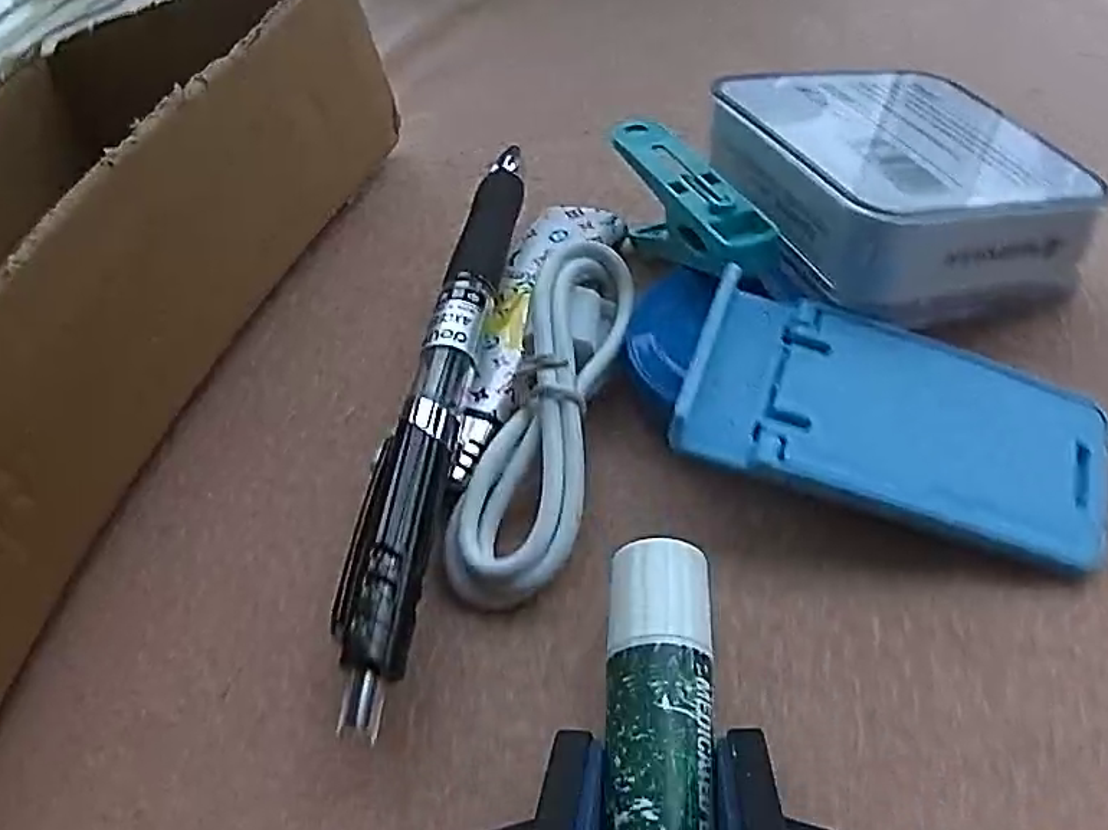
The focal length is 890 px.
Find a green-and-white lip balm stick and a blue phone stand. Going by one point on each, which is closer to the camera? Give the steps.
Green-and-white lip balm stick: at (656, 783), depth ≈ 11.3 cm
Blue phone stand: at (884, 423), depth ≈ 14.7 cm
Compare the depths: 11.3 < 14.7
Closer: green-and-white lip balm stick
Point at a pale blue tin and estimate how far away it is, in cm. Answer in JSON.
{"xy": [905, 186], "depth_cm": 14.9}
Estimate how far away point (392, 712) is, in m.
0.142
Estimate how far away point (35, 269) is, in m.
0.131
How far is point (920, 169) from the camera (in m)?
0.155
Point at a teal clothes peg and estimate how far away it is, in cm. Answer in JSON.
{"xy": [689, 200], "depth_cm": 16.6}
